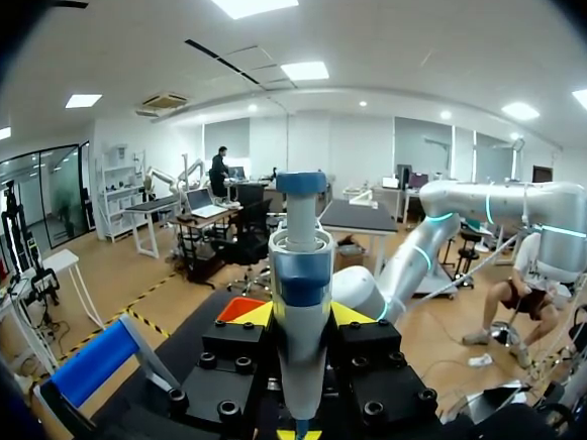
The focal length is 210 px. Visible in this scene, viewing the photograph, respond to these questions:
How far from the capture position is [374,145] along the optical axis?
4.639m

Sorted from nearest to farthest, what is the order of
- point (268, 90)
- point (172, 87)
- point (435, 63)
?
1. point (435, 63)
2. point (172, 87)
3. point (268, 90)

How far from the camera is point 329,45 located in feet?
5.817

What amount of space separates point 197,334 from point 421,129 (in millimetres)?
5662

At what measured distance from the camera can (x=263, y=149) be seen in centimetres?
537.6

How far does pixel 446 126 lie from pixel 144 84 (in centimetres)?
633.6

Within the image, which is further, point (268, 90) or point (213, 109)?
point (213, 109)

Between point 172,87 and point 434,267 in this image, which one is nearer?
point 434,267

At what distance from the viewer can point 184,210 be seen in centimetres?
273.9

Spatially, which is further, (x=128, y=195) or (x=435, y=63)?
(x=128, y=195)

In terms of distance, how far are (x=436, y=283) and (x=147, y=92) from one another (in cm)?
491.1

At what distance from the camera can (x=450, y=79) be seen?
1.862 meters

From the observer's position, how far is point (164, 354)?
0.466m

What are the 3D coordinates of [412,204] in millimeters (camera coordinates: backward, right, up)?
(-4286, 2669, 359)

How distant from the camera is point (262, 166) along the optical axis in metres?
5.485

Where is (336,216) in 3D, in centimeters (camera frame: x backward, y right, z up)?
(-204.9, 42.0, 3.4)

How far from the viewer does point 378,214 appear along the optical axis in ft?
6.966

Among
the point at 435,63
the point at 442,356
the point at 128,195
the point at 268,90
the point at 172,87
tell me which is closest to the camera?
the point at 442,356

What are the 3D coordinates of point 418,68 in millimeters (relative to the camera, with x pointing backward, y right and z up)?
(-1873, 1579, 1961)

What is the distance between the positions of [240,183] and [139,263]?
310.1 centimetres

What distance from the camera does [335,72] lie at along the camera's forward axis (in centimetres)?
251.7

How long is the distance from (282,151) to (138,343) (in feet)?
17.515

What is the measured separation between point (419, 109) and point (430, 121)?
3.333 feet
